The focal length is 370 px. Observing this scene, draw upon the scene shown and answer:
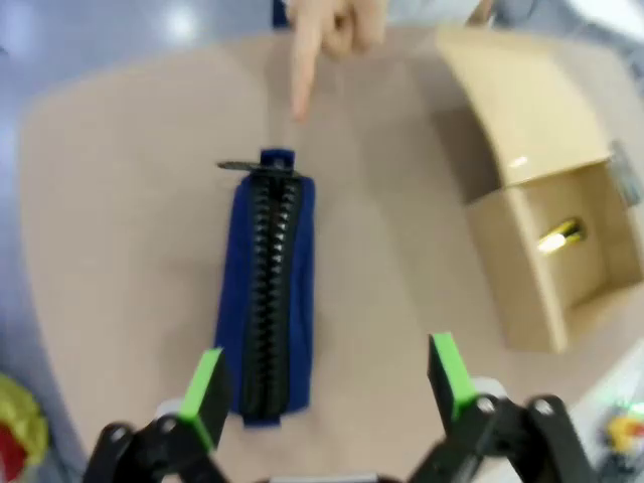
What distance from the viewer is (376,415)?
350 millimetres

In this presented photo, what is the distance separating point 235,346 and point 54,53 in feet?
5.46

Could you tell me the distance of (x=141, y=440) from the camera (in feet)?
0.29

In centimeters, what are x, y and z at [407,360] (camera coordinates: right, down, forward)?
(8.8, 12.1, 36.8)

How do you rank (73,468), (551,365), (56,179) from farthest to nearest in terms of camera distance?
1. (73,468)
2. (551,365)
3. (56,179)

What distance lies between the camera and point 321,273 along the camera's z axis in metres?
0.36

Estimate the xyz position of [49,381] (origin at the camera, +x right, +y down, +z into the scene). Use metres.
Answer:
(-0.917, 0.453, 0.922)

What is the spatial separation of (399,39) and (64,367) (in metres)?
0.57

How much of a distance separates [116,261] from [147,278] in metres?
0.04

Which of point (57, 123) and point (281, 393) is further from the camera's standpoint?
point (57, 123)

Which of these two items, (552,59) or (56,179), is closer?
(56,179)

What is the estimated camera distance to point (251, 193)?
0.27 metres

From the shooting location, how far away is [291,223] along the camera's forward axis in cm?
26.6

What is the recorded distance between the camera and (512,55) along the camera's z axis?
0.41 m

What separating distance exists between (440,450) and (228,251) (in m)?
0.28

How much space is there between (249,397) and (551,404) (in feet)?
0.68

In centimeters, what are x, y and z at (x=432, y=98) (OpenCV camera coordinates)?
(14.3, -19.5, 43.9)

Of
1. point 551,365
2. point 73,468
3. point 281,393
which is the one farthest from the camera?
point 73,468

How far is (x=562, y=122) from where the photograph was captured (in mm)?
390

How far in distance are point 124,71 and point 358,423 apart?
18.41 inches

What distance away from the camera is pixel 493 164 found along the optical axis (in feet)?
1.46

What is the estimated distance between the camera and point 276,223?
26.0cm
